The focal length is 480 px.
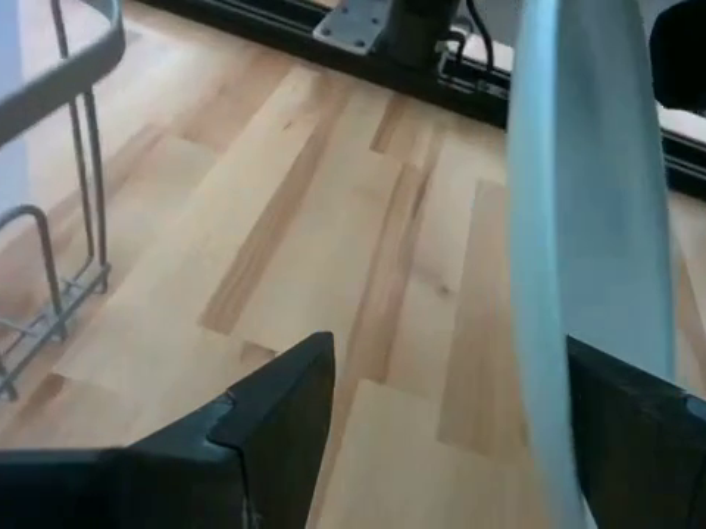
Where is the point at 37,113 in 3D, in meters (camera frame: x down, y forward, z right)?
(-0.036, 0.121, -0.075)

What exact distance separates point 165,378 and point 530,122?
7.73 inches

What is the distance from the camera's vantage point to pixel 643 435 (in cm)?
6.6

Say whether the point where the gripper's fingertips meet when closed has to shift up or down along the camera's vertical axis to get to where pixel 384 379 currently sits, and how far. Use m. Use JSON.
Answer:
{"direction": "down", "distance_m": 0.039}

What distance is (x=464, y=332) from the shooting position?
26.9 centimetres

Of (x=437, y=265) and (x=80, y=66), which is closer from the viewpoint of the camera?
(x=80, y=66)

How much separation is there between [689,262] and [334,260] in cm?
28.2

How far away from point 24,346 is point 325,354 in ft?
0.62

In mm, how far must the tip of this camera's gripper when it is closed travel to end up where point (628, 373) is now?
41

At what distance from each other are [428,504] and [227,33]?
40.4cm

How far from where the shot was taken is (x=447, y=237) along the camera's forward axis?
1.039ft

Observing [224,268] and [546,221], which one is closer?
[546,221]

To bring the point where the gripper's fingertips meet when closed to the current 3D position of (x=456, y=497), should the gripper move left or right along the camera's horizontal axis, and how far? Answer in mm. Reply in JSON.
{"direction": "right", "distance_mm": 27}

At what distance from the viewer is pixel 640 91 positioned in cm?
18.5

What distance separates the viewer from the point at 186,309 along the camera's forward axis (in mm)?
248

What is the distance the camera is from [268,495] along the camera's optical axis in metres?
0.07

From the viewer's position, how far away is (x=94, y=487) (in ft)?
0.12

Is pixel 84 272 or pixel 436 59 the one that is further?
pixel 436 59

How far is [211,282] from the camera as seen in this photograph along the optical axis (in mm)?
262

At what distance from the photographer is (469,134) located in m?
0.40

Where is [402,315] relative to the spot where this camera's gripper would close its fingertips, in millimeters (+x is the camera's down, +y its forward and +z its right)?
(9, 162, 8)

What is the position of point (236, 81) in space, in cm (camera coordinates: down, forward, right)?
(-14.3, 38.3, -9.0)

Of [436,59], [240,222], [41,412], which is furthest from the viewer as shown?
[436,59]

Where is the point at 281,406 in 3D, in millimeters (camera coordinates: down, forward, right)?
(21, 71, -10)

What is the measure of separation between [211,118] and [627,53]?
10.62 inches

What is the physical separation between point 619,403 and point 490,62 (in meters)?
0.43

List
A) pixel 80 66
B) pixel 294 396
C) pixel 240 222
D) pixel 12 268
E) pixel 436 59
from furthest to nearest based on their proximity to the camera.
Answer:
pixel 436 59 → pixel 240 222 → pixel 12 268 → pixel 80 66 → pixel 294 396
